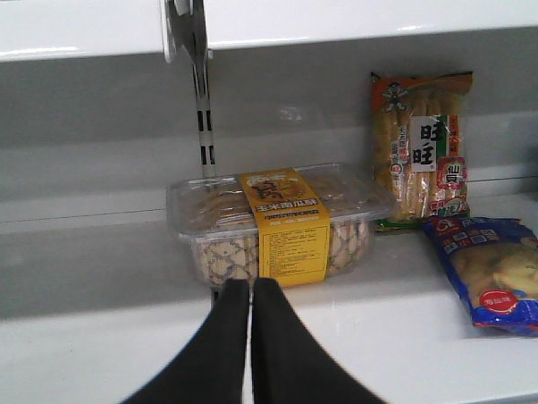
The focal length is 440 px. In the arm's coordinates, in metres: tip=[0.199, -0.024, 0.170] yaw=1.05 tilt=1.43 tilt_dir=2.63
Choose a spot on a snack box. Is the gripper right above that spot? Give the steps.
Snack box: at (279, 223)
Where the gripper would land: below the picture
Offset right in the picture ≈ 0.022 m
Offset up in the picture ≈ 0.278 m
Picture right, in the arm's axes = (cos(yaw), sin(yaw)) = (cos(1.05), sin(1.05)) = (0.498, 0.867)
Picture up, in the arm's axes = (-sin(yaw), cos(yaw)) = (-0.867, 0.498)
Move = offset right × picture right + offset up × picture up = 0.022 × (0.498, 0.867) + 0.278 × (-0.867, 0.498) = (-0.230, 0.158) m
Target = tip + move = (0.199, -0.024) + (-0.230, 0.158) = (-0.031, 0.134) m
Length of the move = √((-0.230)² + 0.158²) = 0.279 m
Lined up (within 0.02 m)? 0.279 ≥ 0.02, so no
